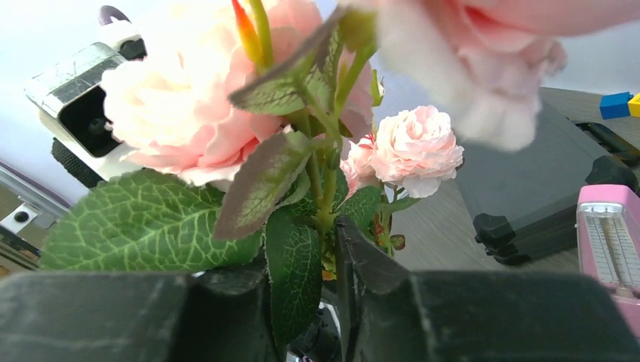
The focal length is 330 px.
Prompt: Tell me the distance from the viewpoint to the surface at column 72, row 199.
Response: That's 72.7 centimeters.

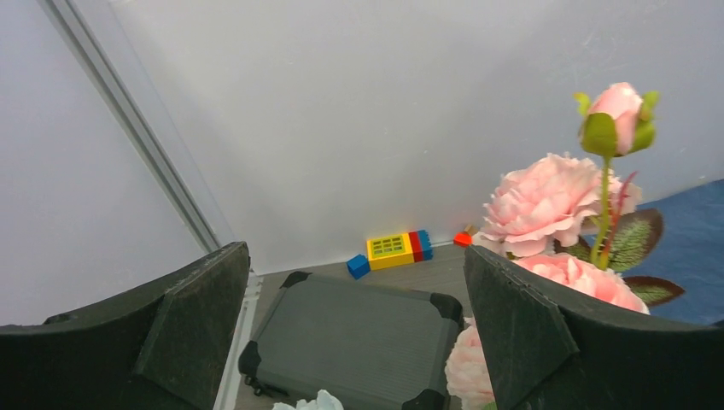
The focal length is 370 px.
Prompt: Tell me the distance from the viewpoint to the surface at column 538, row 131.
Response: That's 70.1 centimeters.

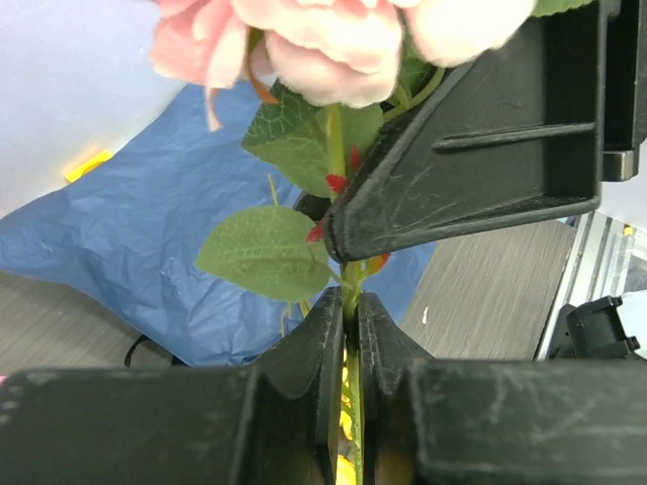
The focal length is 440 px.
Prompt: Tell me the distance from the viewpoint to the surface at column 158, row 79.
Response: That's 78.6 centimeters.

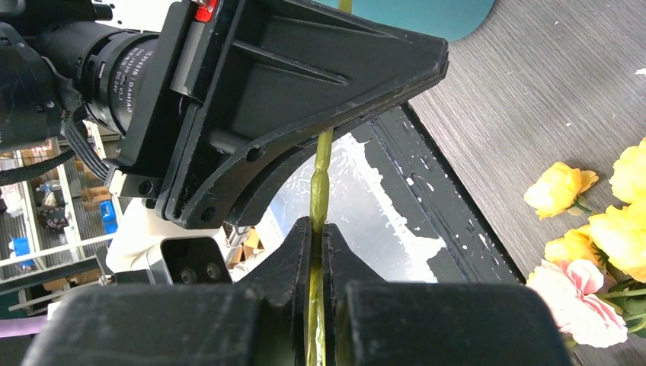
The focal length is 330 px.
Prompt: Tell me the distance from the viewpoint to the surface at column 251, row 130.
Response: That's 13.8 centimeters.

